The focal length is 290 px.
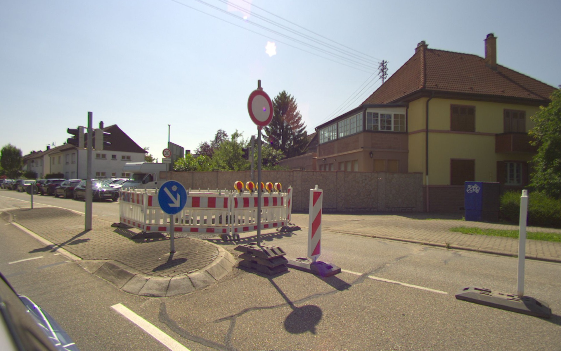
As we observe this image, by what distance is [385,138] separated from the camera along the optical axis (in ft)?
57.0

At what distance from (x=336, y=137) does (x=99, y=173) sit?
1636 inches

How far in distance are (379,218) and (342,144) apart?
25.4ft

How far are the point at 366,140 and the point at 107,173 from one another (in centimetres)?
4475

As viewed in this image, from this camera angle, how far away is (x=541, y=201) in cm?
1090

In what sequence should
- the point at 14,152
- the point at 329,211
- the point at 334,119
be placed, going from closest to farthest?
the point at 329,211 < the point at 334,119 < the point at 14,152

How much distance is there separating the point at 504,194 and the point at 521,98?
9825 mm

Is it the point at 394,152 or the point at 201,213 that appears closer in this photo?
the point at 201,213

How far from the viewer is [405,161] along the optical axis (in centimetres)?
1762

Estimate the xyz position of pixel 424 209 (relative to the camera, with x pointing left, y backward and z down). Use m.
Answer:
(-8.31, -16.34, 1.91)

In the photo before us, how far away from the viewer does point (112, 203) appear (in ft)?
65.8

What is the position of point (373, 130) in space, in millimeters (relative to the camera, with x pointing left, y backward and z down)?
(-7088, -21268, -3134)

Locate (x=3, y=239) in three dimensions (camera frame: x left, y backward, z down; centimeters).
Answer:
(671, -717, 157)

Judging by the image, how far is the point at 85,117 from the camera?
8.11 m

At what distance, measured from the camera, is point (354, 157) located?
18.0 meters

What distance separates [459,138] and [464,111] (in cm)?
163

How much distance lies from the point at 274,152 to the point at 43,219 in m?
30.2

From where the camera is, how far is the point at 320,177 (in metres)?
15.0

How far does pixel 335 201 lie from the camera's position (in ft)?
49.7

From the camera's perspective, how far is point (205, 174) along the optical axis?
16.5 m

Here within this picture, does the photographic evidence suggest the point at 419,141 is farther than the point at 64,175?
No

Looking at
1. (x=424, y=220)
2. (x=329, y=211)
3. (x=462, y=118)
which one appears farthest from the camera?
(x=462, y=118)
